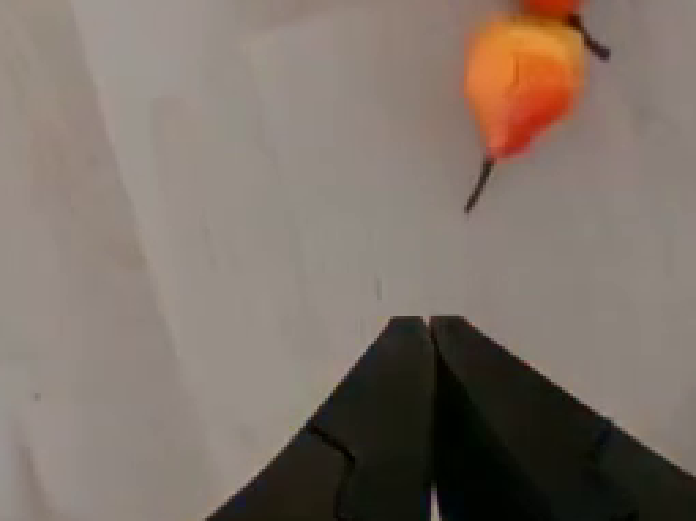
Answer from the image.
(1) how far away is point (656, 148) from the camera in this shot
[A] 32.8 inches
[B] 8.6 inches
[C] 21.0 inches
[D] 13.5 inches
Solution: [B] 8.6 inches
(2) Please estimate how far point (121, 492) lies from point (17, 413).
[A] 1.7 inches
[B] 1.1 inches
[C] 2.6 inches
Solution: [A] 1.7 inches
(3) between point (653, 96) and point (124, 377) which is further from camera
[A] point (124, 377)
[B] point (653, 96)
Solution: [A] point (124, 377)
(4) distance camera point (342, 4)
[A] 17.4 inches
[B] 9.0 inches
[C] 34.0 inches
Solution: [B] 9.0 inches
